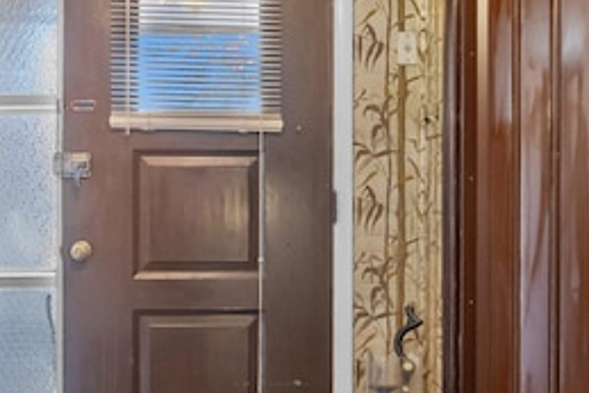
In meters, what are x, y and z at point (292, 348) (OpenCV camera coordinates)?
(-0.02, 0.52, 2.24)

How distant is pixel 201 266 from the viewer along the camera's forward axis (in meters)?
2.20

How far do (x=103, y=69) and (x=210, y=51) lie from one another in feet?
1.20

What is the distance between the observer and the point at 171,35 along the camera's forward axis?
7.12 ft

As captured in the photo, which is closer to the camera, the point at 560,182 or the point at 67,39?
the point at 560,182

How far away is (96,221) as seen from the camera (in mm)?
2119

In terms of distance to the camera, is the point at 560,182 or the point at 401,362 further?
the point at 401,362

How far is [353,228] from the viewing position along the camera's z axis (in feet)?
7.47

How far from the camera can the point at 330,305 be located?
2.27m

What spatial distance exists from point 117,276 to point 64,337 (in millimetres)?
269

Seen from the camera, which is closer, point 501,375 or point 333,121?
point 501,375

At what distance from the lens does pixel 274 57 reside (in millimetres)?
2243

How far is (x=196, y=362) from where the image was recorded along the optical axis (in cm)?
219

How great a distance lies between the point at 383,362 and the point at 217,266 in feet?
2.06

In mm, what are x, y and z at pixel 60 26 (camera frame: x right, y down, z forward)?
(-792, -572, 2119)

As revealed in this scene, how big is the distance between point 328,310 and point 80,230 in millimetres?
889

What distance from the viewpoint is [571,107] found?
1.58 metres

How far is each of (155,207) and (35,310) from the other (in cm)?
58

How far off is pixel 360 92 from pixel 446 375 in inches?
37.9

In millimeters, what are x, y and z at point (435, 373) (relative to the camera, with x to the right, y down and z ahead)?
(435, 568, 2145)

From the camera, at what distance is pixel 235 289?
2.21 metres
